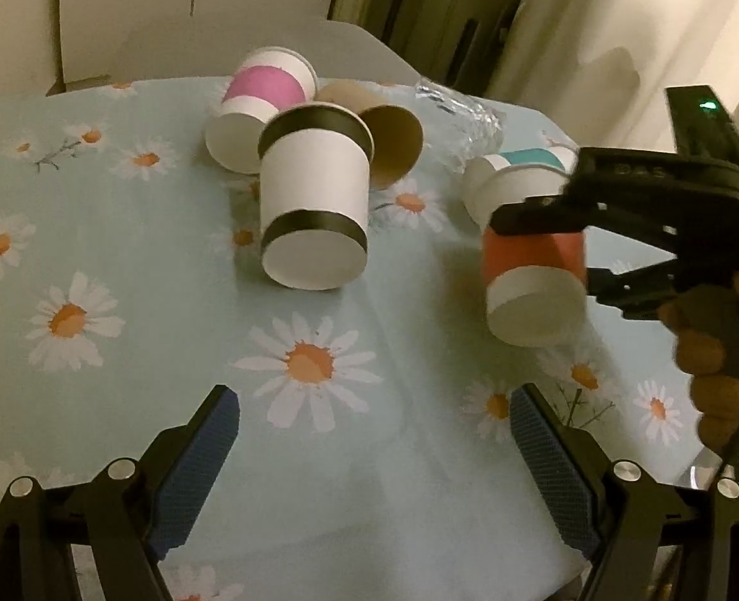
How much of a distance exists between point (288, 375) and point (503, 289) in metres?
0.112

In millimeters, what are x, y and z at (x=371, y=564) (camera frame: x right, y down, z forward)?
(0, 108, 137)

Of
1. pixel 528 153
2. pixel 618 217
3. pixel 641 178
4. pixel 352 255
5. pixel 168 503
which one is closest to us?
pixel 168 503

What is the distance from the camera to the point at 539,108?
2.959ft

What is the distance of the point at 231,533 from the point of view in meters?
0.132

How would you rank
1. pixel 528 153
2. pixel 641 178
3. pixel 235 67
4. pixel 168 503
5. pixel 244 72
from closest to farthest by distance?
pixel 168 503 → pixel 641 178 → pixel 244 72 → pixel 528 153 → pixel 235 67

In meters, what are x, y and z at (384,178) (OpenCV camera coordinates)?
(0.011, -0.090, 0.286)

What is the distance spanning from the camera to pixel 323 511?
0.147 metres

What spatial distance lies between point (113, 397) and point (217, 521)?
0.072m

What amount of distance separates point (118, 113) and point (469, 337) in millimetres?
348

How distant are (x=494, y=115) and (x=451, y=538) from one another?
30.1cm

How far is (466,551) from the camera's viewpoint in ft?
0.482

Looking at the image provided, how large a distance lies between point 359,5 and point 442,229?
1167 millimetres

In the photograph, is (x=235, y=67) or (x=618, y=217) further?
(x=235, y=67)

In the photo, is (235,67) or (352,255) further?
(235,67)

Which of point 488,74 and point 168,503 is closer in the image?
point 168,503

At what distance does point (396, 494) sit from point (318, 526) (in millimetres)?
37

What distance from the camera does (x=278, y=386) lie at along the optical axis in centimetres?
17.7

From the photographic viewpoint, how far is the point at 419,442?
17.7cm

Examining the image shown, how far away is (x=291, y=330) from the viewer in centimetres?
19.8

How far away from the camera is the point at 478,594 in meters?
0.134

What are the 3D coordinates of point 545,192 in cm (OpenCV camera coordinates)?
(10.7, -6.5, 22.0)

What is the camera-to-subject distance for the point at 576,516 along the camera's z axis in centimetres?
6.9
